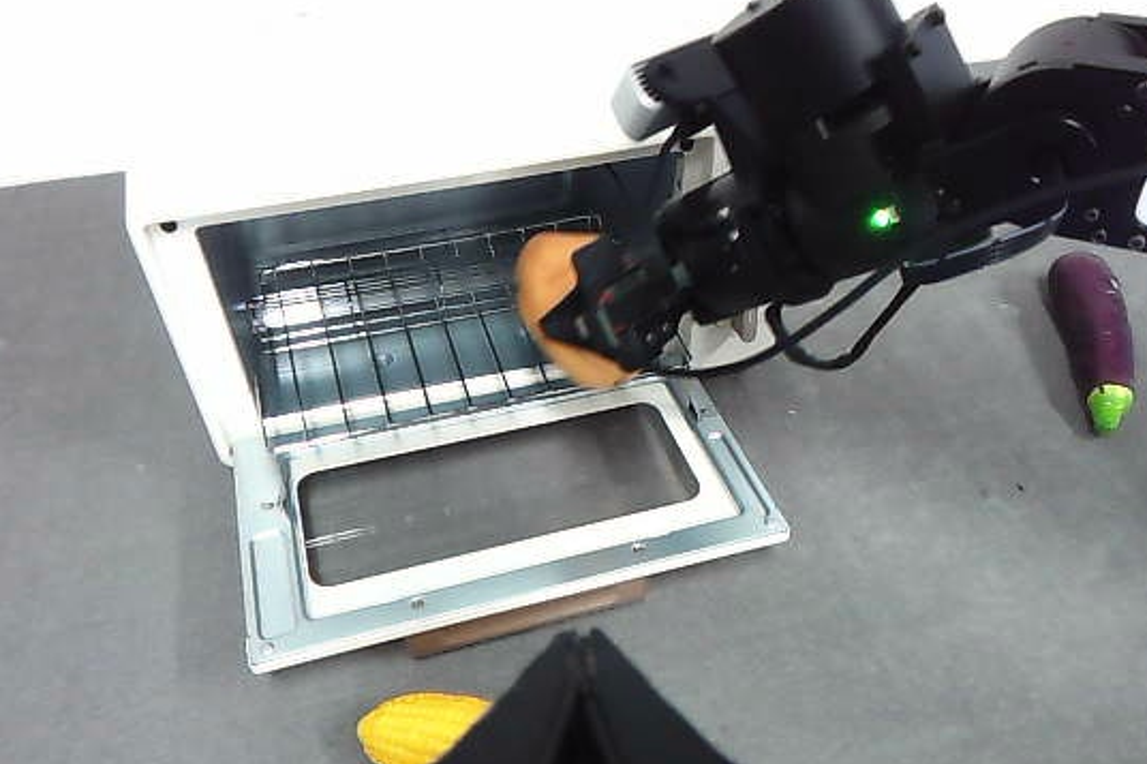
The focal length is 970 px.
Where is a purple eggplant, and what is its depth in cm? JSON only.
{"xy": [1088, 313], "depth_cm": 66.5}
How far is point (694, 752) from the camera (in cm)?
9.4
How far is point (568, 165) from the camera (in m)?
0.493
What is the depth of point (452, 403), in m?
0.603
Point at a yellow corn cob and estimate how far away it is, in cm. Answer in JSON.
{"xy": [407, 730], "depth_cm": 46.2}
